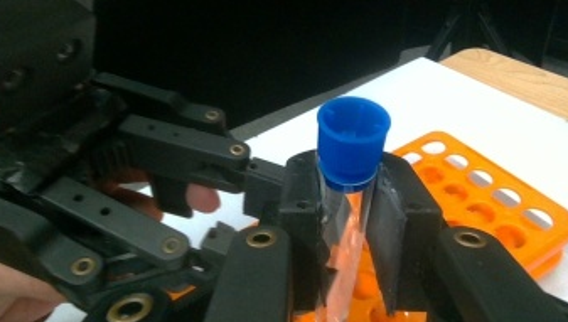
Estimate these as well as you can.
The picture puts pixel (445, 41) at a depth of 134 cm.
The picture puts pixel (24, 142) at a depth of 12 cm.
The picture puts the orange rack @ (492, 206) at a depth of 23 cm.
